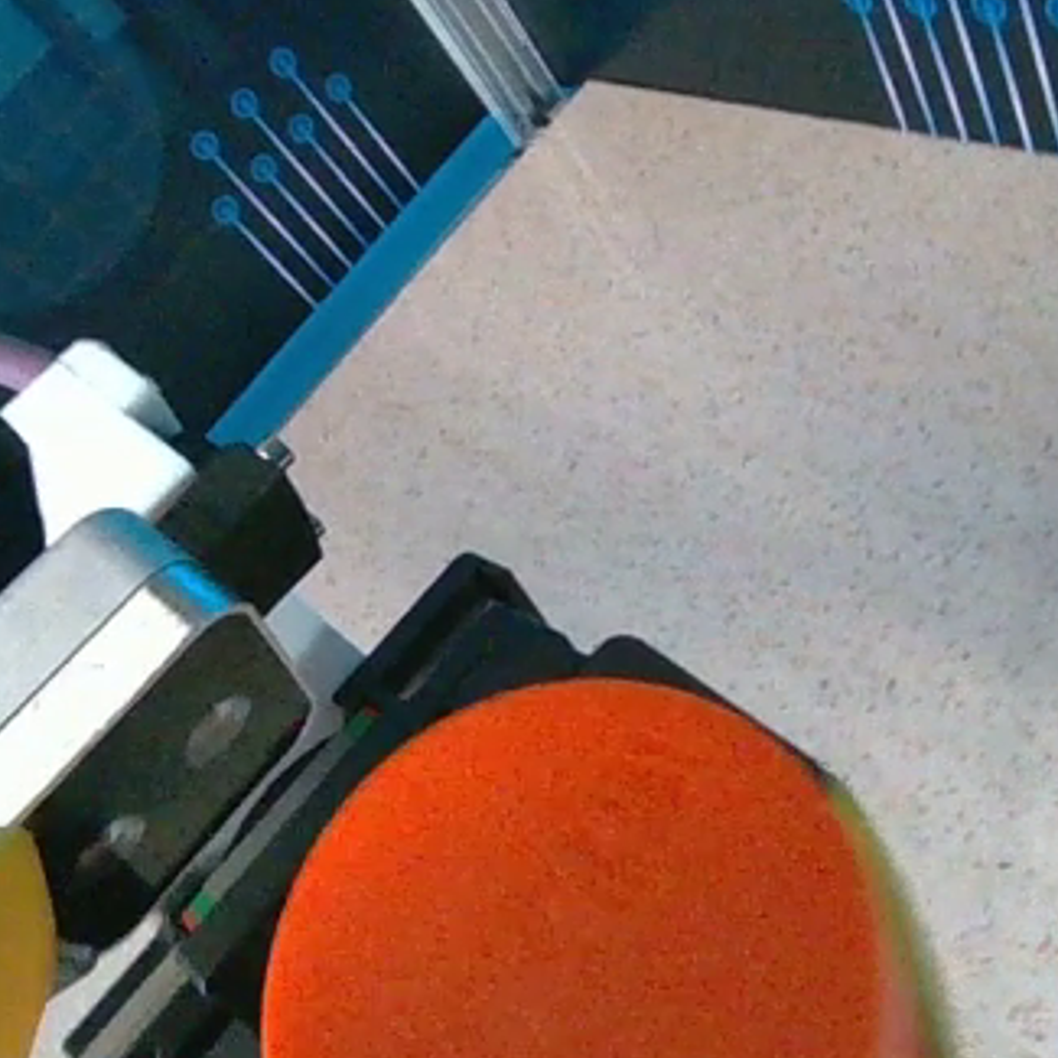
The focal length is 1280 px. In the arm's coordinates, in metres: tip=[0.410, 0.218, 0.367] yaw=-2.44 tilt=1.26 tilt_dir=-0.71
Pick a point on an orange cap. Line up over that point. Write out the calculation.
Orange cap: pixel (581, 948)
Where the gripper would land: (596, 915)
Error right in the picture ≈ -0.002 m
Error up in the picture ≈ -0.002 m
Picture right, in the arm's axes = (cos(yaw), sin(yaw)) = (cos(-2.44), sin(-2.44)) = (-0.764, -0.645)
Picture up, in the arm's axes = (-sin(yaw), cos(yaw)) = (0.645, -0.764)
Move = error right × picture right + error up × picture up = -0.002 × (-0.764, -0.645) + (-0.002) × (0.645, -0.764) = (0.000, 0.003) m
Goal = tip + move = (0.410, 0.218) + (0.000, 0.003) = (0.410, 0.221) m
Distance to move = √(0.000² + 0.003²) = 0.003 m
Already lined up (within 0.02 m)? 0.003 < 0.02, so yes
